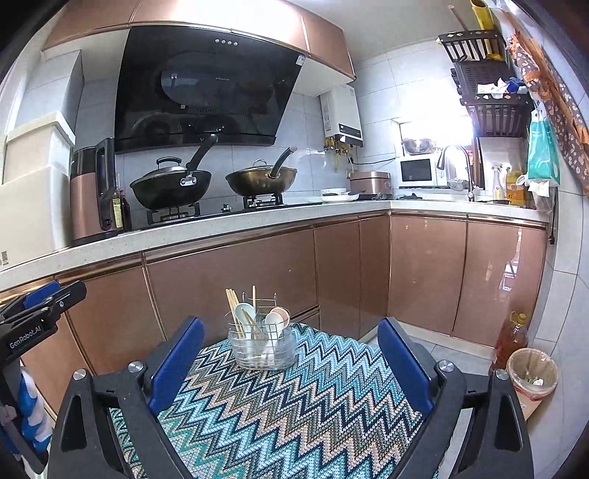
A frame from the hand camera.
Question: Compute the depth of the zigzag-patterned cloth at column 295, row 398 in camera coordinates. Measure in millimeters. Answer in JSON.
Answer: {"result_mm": 385}

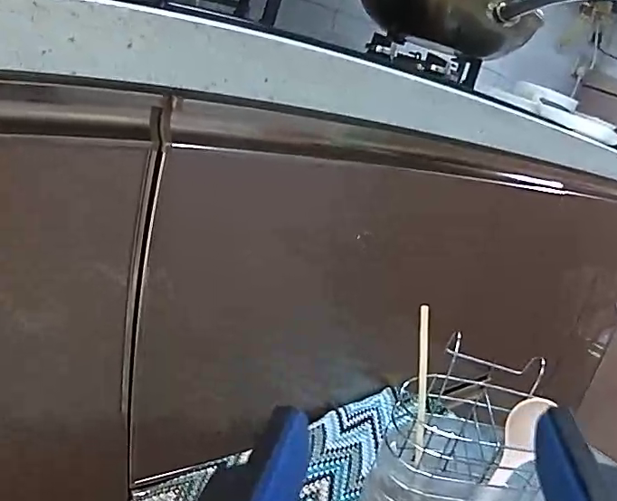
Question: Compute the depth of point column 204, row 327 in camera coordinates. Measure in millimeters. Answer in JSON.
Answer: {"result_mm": 428}

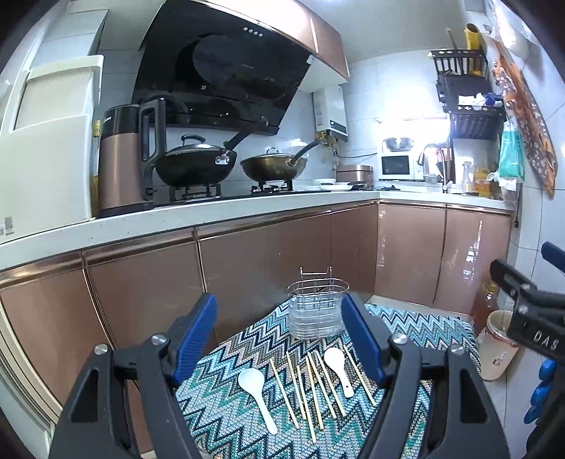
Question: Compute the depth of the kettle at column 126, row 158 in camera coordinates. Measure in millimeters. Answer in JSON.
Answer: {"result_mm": 362}

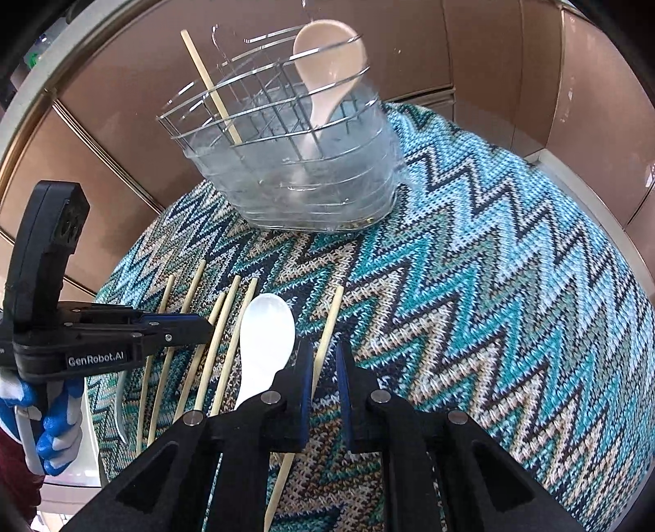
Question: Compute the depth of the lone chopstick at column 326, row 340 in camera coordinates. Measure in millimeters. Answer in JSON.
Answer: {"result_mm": 155}

